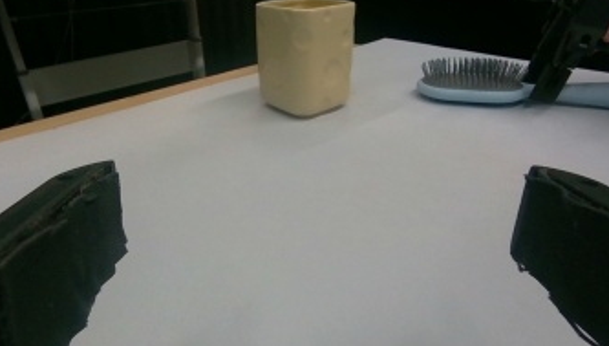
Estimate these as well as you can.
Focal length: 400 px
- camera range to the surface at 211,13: 79.3 in
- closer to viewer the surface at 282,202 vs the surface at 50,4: the surface at 282,202
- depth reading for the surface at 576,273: 3.1 in
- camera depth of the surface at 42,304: 2.5 in
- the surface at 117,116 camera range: 17.0 in
